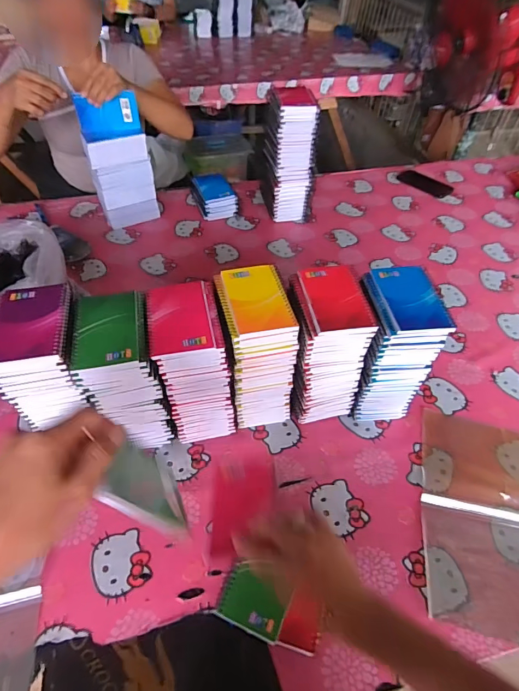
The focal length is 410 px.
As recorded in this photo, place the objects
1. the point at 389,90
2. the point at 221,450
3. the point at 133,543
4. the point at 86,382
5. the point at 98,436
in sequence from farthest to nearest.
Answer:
the point at 389,90
the point at 221,450
the point at 133,543
the point at 86,382
the point at 98,436

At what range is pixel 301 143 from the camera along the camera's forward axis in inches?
38.71

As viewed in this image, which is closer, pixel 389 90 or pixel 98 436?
pixel 98 436

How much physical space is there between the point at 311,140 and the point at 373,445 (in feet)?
2.396

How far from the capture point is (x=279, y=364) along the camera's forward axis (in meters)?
0.600

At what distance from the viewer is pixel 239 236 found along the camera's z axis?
1088 mm

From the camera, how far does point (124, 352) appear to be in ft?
1.649

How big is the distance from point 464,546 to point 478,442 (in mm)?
182

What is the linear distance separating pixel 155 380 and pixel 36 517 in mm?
284

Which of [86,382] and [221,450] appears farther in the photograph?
[221,450]

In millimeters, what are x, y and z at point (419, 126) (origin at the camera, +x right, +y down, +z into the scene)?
(829, -1138, 2106)

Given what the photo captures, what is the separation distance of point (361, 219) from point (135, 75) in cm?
76.1

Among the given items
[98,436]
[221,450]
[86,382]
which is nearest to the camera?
[98,436]

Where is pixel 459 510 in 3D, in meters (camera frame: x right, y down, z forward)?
(0.301, 0.249, 0.611)

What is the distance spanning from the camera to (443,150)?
1.902 m

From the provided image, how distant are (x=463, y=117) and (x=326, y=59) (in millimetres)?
925

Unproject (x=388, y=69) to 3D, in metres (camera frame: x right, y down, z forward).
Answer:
(0.693, -1.481, 2.177)

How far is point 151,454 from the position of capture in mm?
662

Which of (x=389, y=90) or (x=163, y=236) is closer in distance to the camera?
(x=163, y=236)

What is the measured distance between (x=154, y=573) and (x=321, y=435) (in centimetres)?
32.8

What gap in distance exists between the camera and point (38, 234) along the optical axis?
0.819 m

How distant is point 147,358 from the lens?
0.503 m

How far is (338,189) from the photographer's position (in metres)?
1.264
